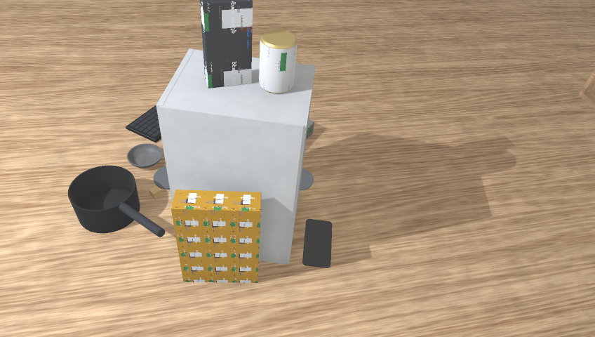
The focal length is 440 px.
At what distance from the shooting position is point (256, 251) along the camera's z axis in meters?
1.032

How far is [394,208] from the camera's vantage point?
135.2cm

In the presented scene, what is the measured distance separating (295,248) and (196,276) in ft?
0.902

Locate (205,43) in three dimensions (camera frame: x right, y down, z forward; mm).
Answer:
(-175, -239, 844)

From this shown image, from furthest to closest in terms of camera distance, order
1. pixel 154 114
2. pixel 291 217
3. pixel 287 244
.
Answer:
pixel 154 114, pixel 287 244, pixel 291 217

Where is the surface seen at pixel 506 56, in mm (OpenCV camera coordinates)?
(1011, -540, 2133)

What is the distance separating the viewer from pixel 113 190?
1.302m

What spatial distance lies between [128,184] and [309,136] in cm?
62.1

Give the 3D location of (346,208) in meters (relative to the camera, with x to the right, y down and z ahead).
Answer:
(0.147, 0.122, 1.335)

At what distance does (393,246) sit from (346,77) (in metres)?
0.869

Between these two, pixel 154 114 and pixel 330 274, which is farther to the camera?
pixel 154 114

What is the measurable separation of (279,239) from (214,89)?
41.0 centimetres

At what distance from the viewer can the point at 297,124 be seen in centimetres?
85.4

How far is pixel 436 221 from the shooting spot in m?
1.329

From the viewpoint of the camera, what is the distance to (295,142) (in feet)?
2.889

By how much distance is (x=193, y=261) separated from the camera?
3.443ft

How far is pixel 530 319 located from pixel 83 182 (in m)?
1.240

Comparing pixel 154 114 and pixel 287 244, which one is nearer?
pixel 287 244

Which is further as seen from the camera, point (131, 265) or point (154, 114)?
point (154, 114)

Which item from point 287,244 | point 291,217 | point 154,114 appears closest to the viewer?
point 291,217

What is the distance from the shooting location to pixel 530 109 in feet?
5.948

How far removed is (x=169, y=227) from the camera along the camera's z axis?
1.227 m

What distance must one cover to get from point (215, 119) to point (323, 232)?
1.743 ft
